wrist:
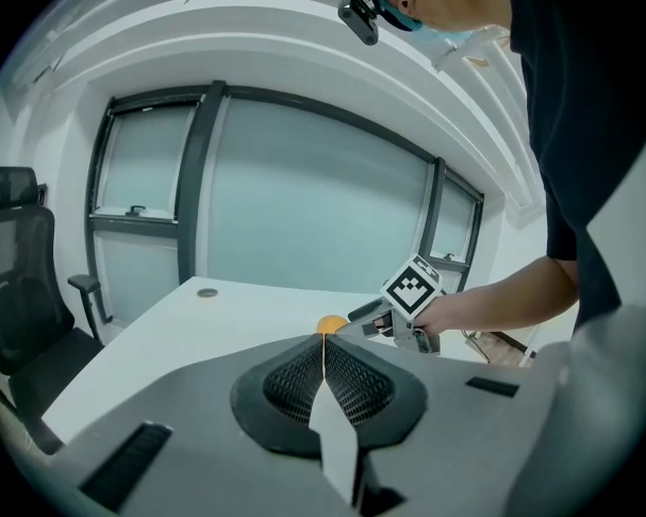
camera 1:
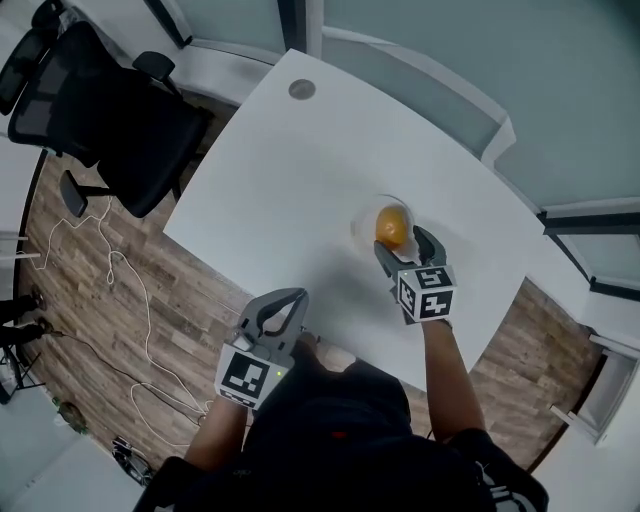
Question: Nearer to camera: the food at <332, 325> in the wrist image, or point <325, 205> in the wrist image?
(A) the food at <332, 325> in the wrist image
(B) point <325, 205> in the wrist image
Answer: (A) the food at <332, 325> in the wrist image

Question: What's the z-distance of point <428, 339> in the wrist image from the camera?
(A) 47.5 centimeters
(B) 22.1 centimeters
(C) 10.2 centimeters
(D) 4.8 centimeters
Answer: (B) 22.1 centimeters

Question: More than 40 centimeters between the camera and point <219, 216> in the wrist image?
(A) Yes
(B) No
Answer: (A) Yes

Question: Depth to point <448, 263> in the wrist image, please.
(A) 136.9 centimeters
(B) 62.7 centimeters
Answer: (A) 136.9 centimeters

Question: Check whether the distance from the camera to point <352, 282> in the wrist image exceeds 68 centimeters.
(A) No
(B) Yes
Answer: (B) Yes

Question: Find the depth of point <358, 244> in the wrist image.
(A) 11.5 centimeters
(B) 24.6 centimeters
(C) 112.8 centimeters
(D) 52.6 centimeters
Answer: (C) 112.8 centimeters

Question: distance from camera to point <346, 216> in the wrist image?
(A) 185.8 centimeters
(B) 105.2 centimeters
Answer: (B) 105.2 centimeters

